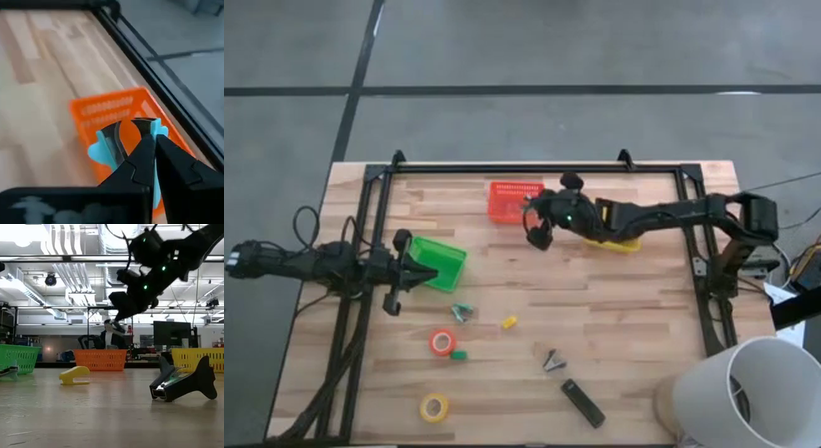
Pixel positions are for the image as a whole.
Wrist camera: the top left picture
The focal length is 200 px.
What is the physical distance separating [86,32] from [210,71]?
197.0 cm

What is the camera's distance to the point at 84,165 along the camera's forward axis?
26.1 centimetres

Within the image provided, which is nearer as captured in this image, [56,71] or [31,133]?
[31,133]

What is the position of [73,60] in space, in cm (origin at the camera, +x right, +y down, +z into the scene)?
(-6.9, -9.3, 37.7)

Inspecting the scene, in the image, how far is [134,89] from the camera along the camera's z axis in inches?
10.87

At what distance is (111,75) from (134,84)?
0.045 m

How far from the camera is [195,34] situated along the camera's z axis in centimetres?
250.3

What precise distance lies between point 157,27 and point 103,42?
2.194 metres

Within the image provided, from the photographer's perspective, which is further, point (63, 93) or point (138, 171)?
point (63, 93)

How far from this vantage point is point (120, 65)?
1.311ft

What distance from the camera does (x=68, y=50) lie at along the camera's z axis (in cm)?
39.1

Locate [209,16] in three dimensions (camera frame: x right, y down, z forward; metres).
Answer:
(1.563, -1.532, 3.014)

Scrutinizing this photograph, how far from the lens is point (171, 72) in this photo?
1882 millimetres

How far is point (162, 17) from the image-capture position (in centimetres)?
257.5

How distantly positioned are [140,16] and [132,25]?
31.2 cm

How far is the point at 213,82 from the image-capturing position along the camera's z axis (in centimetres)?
193.4

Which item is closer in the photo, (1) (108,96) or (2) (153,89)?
(1) (108,96)
